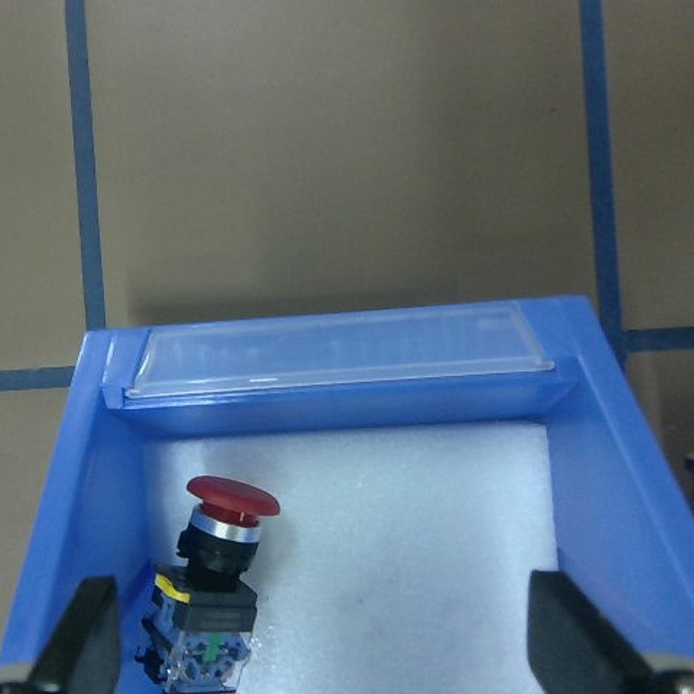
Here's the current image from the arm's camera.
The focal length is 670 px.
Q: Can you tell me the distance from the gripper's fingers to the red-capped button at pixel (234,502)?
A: That's about 9.9 cm.
